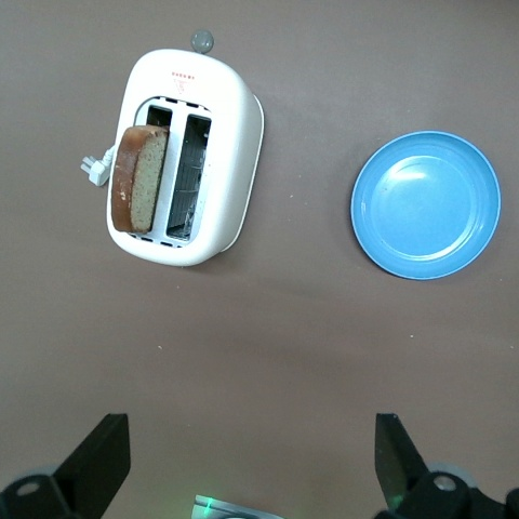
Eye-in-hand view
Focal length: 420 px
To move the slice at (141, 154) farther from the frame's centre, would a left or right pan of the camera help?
right
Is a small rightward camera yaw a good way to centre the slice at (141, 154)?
no
